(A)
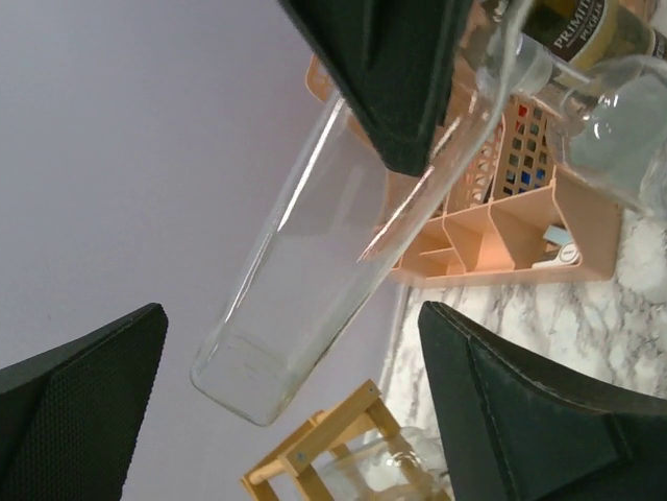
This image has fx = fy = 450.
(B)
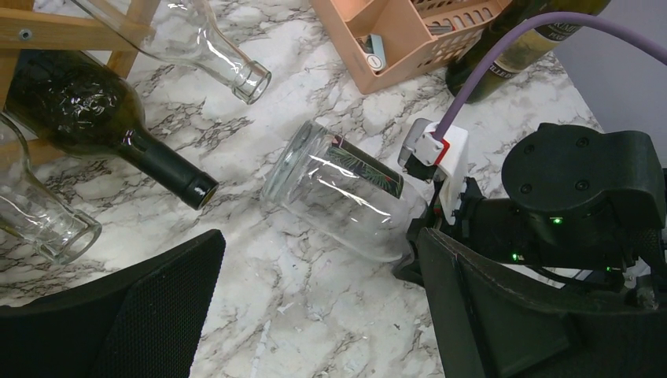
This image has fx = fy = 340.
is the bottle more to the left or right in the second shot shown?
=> left
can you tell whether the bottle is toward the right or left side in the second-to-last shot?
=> right
